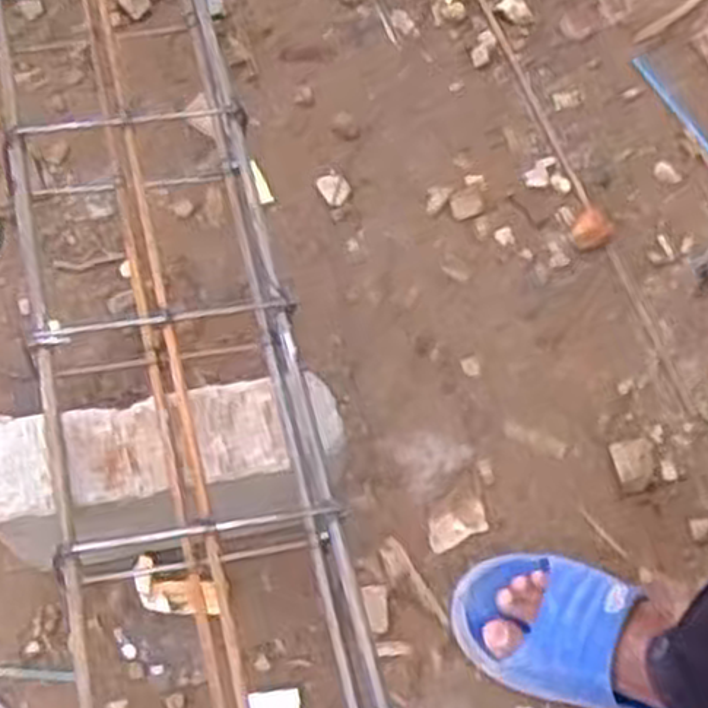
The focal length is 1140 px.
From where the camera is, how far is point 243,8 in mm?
1237

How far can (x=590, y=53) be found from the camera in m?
1.310

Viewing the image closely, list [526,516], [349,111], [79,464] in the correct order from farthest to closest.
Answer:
[349,111] → [526,516] → [79,464]

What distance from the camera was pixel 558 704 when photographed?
102.9cm

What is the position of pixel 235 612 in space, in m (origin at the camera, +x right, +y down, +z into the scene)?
(-0.105, 0.223, 1.016)

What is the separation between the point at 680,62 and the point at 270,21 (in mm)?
470

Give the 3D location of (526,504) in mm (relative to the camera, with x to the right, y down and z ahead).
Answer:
(156, 135, 1099)

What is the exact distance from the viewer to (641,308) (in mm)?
1197

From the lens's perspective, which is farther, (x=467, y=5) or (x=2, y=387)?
(x=467, y=5)

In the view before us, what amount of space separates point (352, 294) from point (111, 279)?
238mm

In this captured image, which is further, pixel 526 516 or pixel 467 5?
pixel 467 5

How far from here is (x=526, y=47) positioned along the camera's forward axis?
129.0 centimetres

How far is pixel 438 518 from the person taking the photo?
1071 mm

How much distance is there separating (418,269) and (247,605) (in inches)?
14.52

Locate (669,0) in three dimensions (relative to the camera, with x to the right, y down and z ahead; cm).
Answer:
(37.0, -41.7, 135.7)

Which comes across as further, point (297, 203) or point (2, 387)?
point (297, 203)

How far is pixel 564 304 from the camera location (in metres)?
1.184

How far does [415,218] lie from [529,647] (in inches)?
16.82

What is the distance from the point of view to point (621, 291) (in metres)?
1.203

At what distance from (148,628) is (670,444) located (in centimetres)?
52.4

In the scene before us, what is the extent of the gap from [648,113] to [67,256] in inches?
25.95

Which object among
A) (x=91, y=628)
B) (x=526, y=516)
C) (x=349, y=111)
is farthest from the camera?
(x=349, y=111)

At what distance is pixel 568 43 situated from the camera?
1.309m
